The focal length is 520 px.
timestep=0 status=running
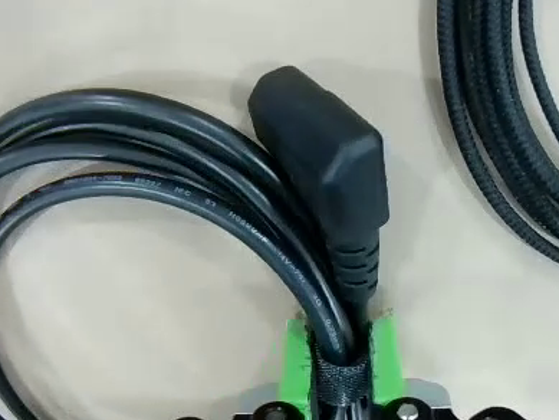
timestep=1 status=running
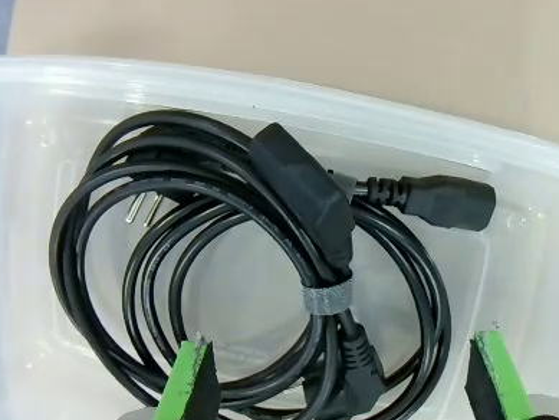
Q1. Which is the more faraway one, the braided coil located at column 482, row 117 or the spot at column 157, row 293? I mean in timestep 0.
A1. the spot at column 157, row 293

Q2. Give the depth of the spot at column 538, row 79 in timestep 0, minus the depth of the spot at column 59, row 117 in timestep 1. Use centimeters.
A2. -14.9 centimeters

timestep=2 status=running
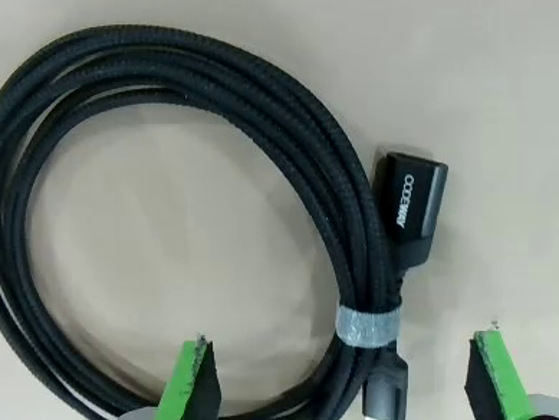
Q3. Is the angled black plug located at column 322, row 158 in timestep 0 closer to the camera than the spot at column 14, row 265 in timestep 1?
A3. yes

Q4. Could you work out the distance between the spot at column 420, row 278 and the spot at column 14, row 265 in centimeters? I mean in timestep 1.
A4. 23.1 centimeters

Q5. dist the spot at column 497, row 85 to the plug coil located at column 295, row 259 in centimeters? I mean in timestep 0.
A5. 6.7 centimeters

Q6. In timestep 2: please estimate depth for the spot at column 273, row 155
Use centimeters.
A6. 13.7 centimeters

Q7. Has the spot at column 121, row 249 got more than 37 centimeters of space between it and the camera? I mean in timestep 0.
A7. no

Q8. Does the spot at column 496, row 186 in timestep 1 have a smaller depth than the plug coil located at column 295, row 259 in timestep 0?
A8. no

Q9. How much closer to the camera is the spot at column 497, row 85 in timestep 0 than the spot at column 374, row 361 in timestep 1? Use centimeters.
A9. 11.2 centimeters

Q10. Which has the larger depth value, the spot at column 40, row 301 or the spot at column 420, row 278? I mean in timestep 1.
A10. the spot at column 40, row 301

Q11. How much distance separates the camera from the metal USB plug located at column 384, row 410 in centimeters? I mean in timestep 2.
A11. 15.6 centimeters

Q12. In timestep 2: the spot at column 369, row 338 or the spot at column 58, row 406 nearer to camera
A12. the spot at column 369, row 338

